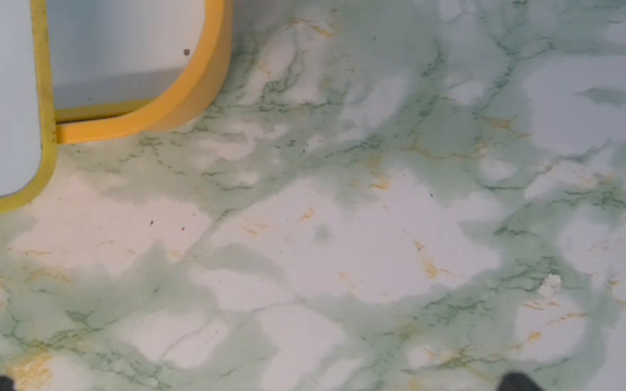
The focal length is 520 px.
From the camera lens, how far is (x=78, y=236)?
270 mm

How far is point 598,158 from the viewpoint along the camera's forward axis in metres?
0.258

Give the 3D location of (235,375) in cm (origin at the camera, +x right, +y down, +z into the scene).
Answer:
(-3.9, 7.9, 26.2)

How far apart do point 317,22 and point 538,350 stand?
17.2 centimetres

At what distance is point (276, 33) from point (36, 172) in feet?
0.464

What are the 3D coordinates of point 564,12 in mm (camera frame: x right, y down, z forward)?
(119, -83, 261)

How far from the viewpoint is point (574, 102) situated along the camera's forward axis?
260 millimetres

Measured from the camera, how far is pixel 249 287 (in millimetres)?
264

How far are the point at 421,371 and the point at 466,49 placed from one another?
0.142 m

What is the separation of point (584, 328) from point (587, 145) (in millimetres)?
75

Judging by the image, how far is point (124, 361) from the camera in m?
0.265

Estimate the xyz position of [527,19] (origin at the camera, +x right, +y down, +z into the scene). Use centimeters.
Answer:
(10.2, -8.1, 26.2)

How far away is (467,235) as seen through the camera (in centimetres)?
26.0

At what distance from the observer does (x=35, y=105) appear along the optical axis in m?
0.176

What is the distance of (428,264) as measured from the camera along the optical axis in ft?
0.854

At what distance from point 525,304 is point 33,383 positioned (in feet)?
0.790

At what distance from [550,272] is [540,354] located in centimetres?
3.3

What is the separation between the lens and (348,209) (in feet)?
0.863
